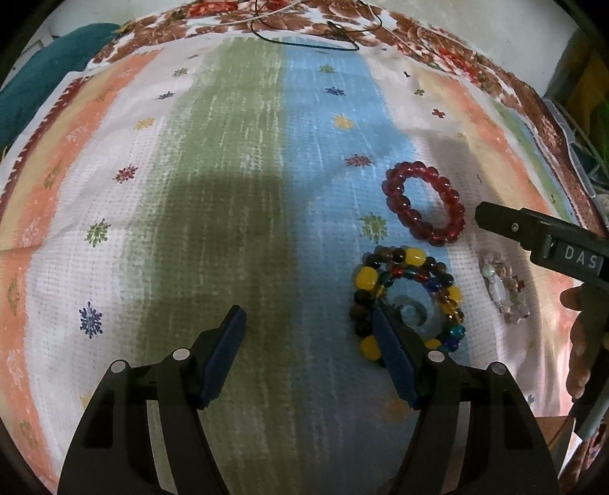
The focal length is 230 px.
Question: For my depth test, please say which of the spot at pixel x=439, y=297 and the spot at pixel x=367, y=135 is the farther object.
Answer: The spot at pixel x=367, y=135

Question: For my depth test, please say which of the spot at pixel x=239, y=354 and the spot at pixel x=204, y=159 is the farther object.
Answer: The spot at pixel x=204, y=159

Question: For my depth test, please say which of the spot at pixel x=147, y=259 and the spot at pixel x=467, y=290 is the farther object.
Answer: The spot at pixel x=467, y=290

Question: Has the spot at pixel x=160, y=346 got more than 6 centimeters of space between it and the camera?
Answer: Yes

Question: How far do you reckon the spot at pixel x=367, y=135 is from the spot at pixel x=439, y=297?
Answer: 14.8 centimeters

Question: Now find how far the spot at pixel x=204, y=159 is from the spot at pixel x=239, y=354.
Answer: 13.4 centimeters

